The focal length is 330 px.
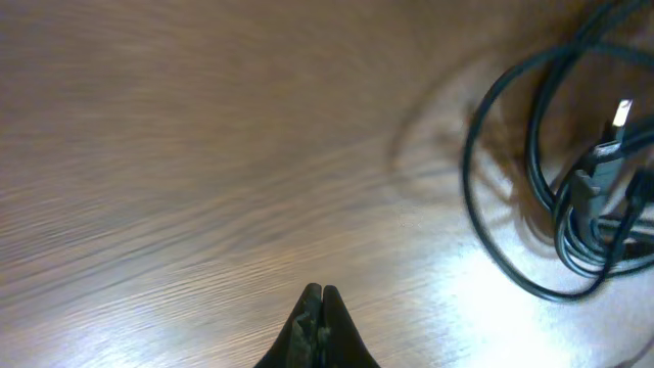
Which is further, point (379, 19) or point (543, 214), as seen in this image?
point (543, 214)

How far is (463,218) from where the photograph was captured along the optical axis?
0.209 meters

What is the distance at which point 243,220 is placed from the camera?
186 mm

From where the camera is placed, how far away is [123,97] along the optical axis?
162mm

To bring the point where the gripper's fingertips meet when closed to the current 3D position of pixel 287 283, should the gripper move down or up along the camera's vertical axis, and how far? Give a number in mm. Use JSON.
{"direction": "down", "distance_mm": 26}

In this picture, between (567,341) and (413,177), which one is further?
(567,341)

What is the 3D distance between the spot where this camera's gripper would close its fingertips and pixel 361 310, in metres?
0.129

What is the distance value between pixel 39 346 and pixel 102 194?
0.320ft

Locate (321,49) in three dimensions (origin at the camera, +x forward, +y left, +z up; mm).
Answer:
(171, 3, 70)

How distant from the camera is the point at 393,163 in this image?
0.631 feet

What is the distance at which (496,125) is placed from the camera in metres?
0.197

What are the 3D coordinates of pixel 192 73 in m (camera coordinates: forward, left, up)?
(0.164, 0.067, 0.055)

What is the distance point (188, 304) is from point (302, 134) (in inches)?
4.69

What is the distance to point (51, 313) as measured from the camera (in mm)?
181

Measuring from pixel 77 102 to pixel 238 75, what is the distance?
78 mm

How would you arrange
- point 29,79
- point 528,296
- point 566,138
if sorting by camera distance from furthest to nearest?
1. point 528,296
2. point 566,138
3. point 29,79

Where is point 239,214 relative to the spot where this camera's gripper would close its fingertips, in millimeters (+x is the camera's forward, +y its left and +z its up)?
(90, 48, 17)

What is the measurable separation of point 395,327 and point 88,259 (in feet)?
0.619

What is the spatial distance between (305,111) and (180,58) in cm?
6.6

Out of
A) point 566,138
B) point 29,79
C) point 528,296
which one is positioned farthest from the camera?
point 528,296

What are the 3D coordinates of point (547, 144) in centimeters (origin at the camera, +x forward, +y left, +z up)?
(20.6, -13.7, 2.5)

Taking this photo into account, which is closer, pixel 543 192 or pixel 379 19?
pixel 379 19

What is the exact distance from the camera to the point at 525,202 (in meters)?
0.214

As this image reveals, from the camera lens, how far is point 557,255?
0.221 meters

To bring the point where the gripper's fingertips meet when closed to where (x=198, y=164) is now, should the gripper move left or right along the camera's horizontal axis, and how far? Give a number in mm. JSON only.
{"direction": "left", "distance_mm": 67}

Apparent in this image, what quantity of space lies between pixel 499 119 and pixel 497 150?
0.019m

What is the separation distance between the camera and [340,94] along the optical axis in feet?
0.584
